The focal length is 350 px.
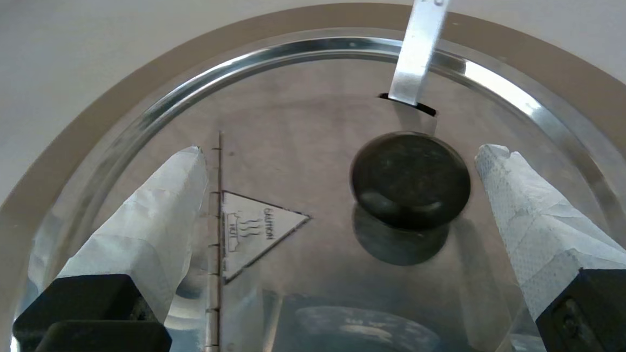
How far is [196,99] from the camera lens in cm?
20.0

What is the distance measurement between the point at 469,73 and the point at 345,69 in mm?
67

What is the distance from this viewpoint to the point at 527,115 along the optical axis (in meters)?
0.173

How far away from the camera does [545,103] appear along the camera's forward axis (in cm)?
16.8

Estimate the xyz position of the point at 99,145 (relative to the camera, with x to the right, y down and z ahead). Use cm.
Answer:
(-11.2, -1.6, 18.2)

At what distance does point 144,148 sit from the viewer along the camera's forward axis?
0.183m

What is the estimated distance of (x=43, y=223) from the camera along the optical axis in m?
0.161

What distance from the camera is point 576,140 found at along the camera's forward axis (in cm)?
15.5

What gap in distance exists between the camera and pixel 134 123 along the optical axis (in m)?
0.185

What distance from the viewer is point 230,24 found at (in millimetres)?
236

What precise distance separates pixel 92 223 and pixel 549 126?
0.218 metres

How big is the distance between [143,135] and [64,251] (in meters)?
0.068

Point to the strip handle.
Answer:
[422,42]

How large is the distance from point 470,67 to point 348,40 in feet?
0.233

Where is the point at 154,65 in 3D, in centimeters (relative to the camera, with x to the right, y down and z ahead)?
(-9.9, -6.9, 21.8)
